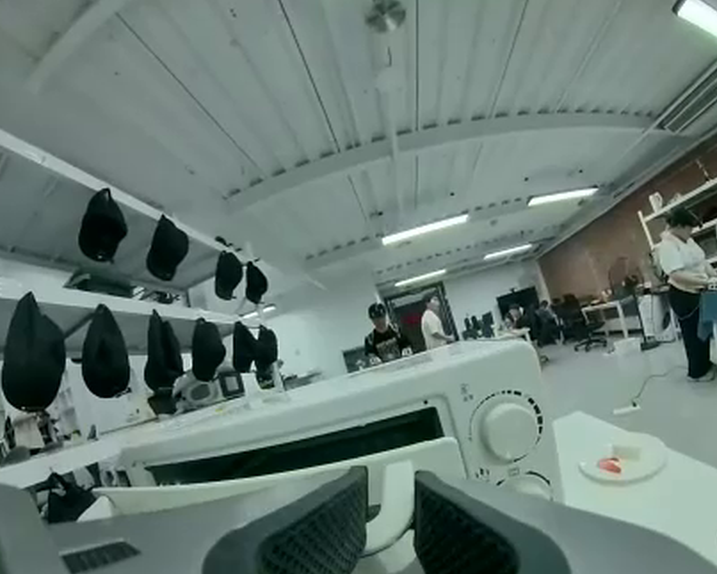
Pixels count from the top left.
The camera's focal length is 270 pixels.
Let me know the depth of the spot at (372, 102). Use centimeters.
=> 199.4 cm
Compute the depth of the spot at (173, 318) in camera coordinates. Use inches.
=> 36.7 in
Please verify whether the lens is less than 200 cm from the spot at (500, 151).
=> no
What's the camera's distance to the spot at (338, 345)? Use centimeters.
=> 438.6 cm
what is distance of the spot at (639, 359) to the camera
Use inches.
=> 89.4 in
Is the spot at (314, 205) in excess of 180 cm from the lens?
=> yes
